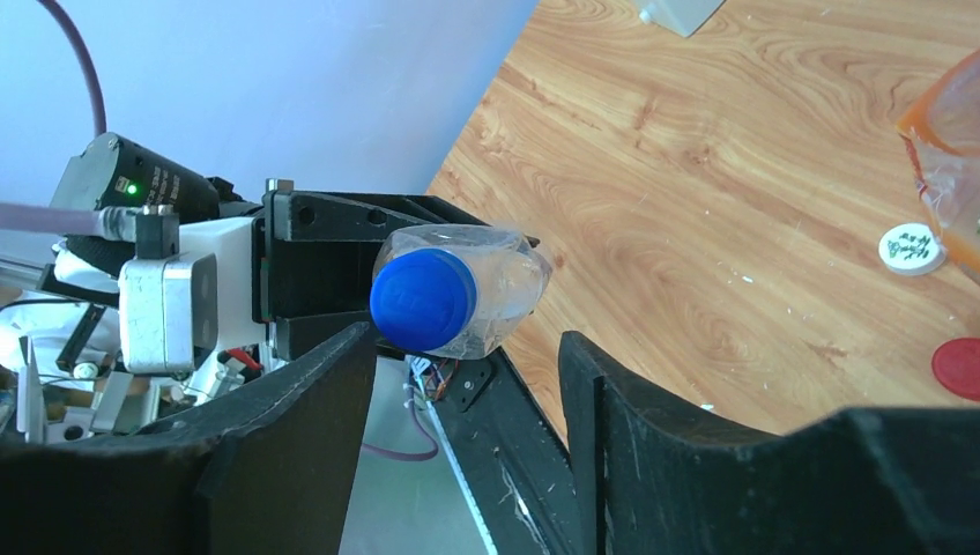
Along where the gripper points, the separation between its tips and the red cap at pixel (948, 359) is 5.3 cm.
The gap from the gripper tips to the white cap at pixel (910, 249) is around 29.2 cm.
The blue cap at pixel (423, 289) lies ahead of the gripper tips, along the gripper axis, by 0.6 cm.
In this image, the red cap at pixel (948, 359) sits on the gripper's right.
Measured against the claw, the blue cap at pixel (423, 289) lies left.
